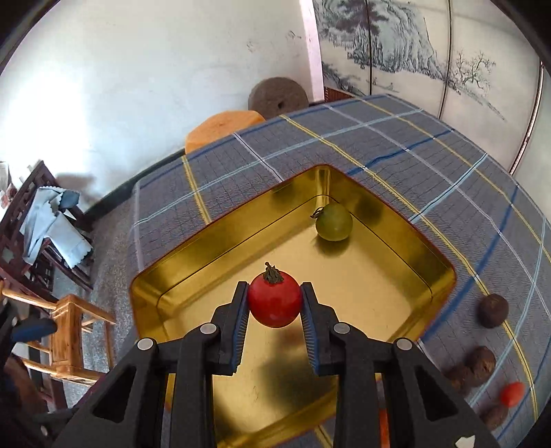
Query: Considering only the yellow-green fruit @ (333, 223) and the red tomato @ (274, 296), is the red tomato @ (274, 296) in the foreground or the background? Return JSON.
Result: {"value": "the foreground"}
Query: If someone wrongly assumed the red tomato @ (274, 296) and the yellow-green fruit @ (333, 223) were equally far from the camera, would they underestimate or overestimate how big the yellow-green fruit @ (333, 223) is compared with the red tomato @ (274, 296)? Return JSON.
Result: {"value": "underestimate"}
